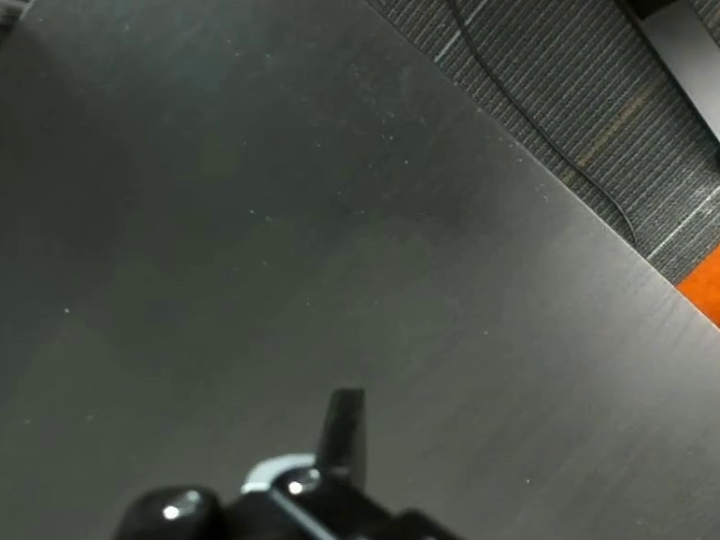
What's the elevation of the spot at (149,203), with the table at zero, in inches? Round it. 0 in
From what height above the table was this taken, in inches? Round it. 12 in
